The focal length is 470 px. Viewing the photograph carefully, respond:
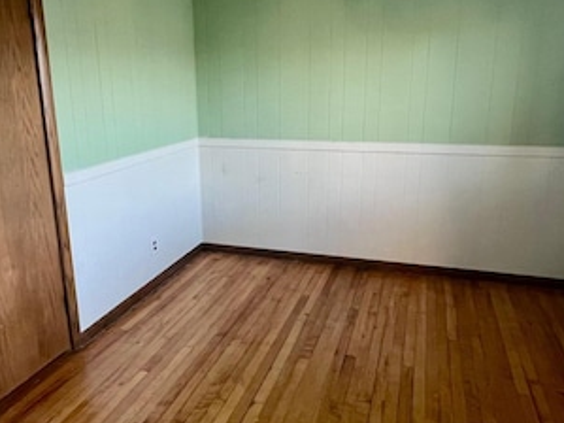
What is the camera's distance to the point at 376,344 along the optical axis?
2.79 metres

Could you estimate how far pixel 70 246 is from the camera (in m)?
2.62

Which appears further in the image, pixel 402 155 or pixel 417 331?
pixel 402 155

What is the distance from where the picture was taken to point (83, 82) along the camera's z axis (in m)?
2.62

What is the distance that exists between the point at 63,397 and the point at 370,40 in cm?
299

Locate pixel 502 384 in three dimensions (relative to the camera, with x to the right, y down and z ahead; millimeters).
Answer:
(1108, 870, 2440)

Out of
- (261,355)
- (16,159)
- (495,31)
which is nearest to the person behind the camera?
(16,159)

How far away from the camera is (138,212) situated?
3.26 m

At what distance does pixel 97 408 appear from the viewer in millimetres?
2244

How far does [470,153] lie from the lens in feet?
11.3

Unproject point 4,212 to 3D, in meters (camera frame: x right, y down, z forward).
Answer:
(-1.32, 0.00, 2.18)

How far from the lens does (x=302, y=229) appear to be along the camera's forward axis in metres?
4.01

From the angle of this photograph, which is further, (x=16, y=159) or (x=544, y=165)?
(x=544, y=165)

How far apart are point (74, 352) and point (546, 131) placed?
3.35 m

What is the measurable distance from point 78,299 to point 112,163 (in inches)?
33.3

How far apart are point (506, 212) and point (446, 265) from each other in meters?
0.59

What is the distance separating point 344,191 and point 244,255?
1084 millimetres

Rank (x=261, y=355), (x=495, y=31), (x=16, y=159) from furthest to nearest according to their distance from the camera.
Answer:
(x=495, y=31)
(x=261, y=355)
(x=16, y=159)

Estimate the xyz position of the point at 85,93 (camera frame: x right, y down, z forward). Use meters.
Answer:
(-1.13, -0.68, 2.64)

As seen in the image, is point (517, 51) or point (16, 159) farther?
point (517, 51)

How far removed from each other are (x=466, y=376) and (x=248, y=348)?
3.89 feet

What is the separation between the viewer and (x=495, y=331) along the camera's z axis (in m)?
2.94

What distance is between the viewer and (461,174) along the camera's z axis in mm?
3501
